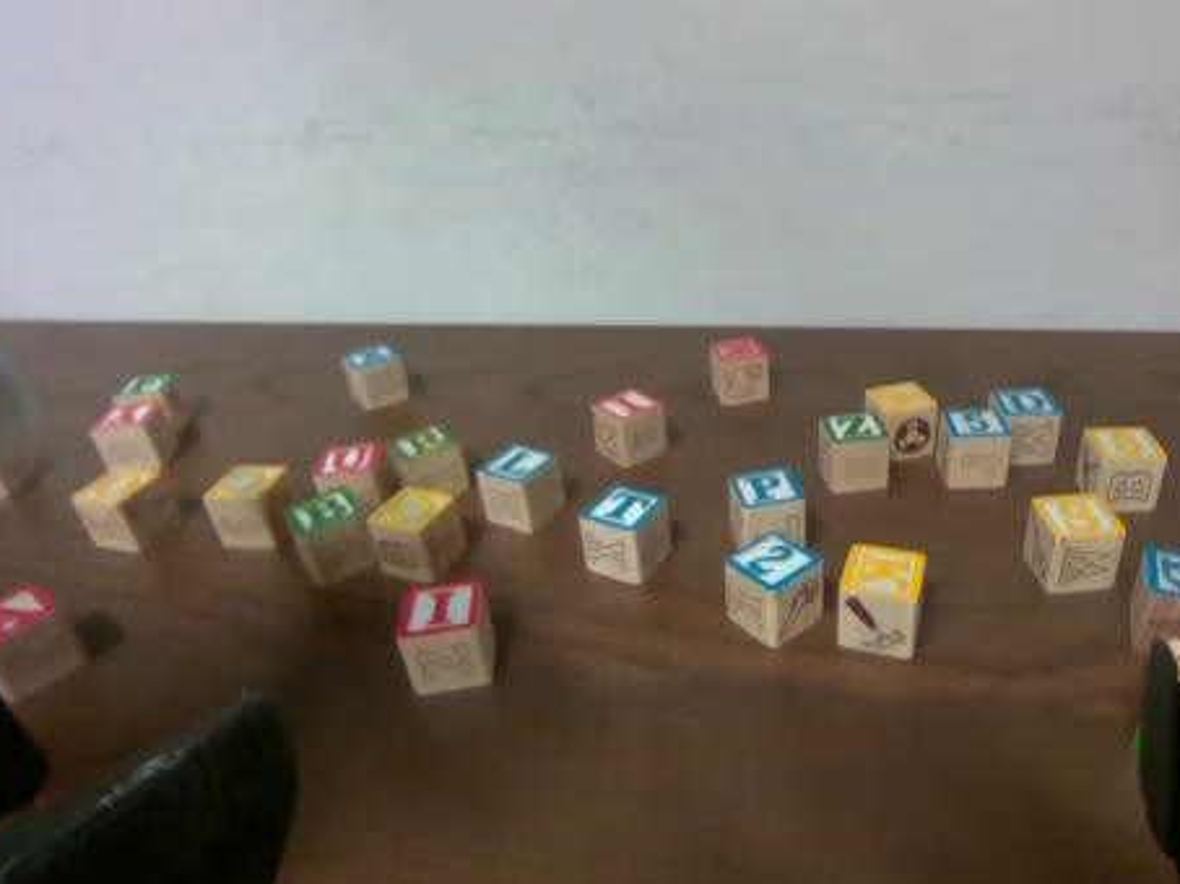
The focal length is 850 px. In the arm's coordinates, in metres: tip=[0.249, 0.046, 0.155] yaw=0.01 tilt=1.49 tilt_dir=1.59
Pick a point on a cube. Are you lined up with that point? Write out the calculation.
Cube: at (879, 612)
Going straight down, the gripper lands: below the picture
Offset right in the picture: about 0.052 m
Offset up in the picture: about 0.189 m
Picture right, in the arm's axes = (cos(yaw), sin(yaw)) = (cos(0.01), sin(0.01)) = (1.000, 0.010)
Picture up, in the arm's axes = (-sin(yaw), cos(yaw)) = (-0.010, 1.000)
Move = offset right * picture right + offset up * picture up = 0.052 * (1.000, 0.010) + 0.189 * (-0.010, 1.000) = (0.050, 0.190) m
Target = tip + move = (0.249, 0.046) + (0.050, 0.190) = (0.299, 0.236) m
Length of the move = sqrt(0.050^2 + 0.190^2) = 0.196 m
Lined up (within 0.02 m)? 0.196 >= 0.02, so no
